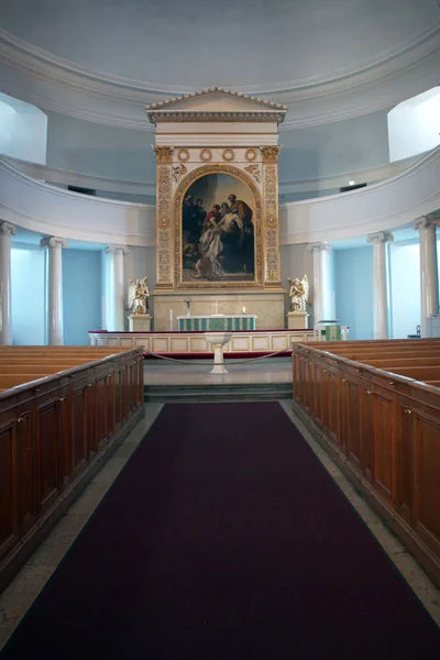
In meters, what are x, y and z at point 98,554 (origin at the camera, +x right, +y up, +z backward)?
(-0.64, -1.19, -2.66)

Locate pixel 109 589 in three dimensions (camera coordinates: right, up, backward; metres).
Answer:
(-0.51, -1.19, -2.31)

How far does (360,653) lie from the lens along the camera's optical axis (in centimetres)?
184

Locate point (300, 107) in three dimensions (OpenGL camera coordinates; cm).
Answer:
(290, 799, -1800)

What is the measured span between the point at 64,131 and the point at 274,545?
17589 millimetres

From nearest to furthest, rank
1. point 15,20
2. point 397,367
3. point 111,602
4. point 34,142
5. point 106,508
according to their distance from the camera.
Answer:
point 111,602 → point 106,508 → point 397,367 → point 15,20 → point 34,142

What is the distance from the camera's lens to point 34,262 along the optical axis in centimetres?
1780

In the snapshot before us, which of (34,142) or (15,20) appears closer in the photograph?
(15,20)

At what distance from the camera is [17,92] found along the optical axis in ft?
51.4

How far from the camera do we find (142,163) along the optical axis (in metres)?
18.9

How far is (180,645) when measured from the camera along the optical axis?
1.90 m

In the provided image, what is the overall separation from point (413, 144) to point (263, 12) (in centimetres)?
652

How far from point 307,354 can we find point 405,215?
1010cm

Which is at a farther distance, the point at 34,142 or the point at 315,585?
the point at 34,142

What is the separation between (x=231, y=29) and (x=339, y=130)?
5133 mm

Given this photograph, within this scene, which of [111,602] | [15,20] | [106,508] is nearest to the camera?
[111,602]

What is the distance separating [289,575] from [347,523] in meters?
0.75

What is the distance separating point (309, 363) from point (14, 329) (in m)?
14.2

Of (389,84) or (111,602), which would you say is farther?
(389,84)

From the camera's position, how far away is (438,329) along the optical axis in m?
11.6

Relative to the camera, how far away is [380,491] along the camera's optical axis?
319cm

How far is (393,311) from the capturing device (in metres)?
18.3

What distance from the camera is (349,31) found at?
15258 mm
